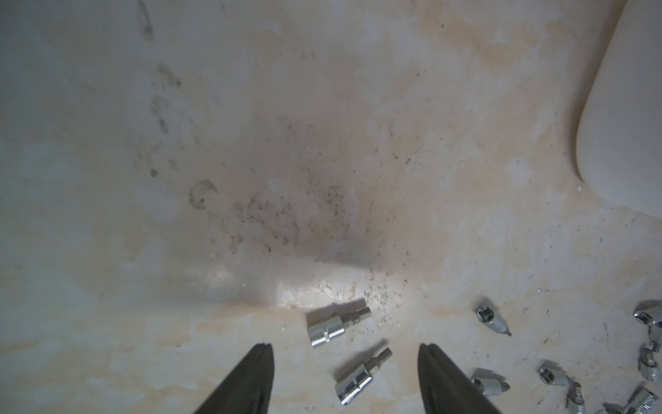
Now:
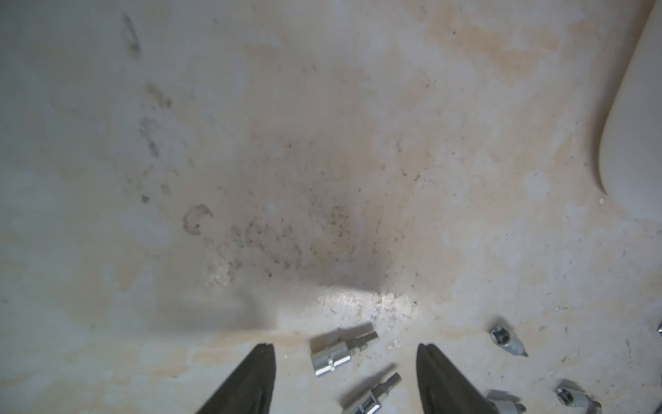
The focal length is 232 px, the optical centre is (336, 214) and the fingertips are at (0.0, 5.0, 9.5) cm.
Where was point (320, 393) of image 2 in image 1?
[315, 367]
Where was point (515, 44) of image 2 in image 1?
[498, 38]
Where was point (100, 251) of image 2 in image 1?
[109, 222]
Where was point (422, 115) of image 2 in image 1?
[412, 102]
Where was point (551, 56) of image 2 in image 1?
[531, 51]
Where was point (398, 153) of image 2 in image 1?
[390, 137]
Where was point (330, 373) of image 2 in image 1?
[325, 344]
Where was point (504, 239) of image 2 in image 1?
[489, 222]
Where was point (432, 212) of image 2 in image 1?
[421, 194]
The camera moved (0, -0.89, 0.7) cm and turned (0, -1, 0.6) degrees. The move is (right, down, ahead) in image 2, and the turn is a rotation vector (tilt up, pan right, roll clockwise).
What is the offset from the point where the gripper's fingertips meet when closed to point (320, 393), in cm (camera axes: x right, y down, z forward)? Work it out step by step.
Same point in image 1: (315, 367)
Lens distortion: small
Corrected for the turn = (315, 367) rotated by (0, 1, -0.6) degrees = (321, 367)
Shift in y = 367 - 393 = -26 px
Pixels from centre = 367 - 214 = 153 px
Depth = (focal length * move down - pixels from centre * move ahead) / shift = (232 * (-0.89) - 153 * 0.7) / (-26) = (-206.48 - 107.1) / (-26) = -313.58 / (-26) = 12.1 cm
Right of the camera ≈ -0.9 cm
Down from the camera ≈ 8.8 cm
Offset = (right, down, depth) - fingertips = (-0.9, 8.8, 12.1) - (0.0, 5.0, 9.5) = (-0.9, 3.8, 2.6) cm
Is that point where the fingertips would close? no
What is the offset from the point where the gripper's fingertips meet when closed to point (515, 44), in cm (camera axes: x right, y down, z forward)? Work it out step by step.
Same point in image 1: (498, 38)
Lens distortion: small
Corrected for the turn = (498, 38) rotated by (0, 1, -0.6) degrees = (502, 34)
Shift in x = 502 - 515 = -13 px
Pixels from centre = 502 - 336 = 166 px
Depth = (focal length * move right - pixels from centre * move ahead) / shift = (232 * 0 - 166 * 0.7) / (-13) = (0 - 116.2) / (-13) = -116.2 / (-13) = 8.9 cm
Right of the camera ≈ 6.9 cm
Down from the camera ≈ -6.2 cm
Offset = (right, down, depth) - fingertips = (6.9, -6.2, 8.9) - (0.0, 5.0, 9.5) = (6.9, -11.2, -0.6) cm
Is that point where the fingertips would close? no
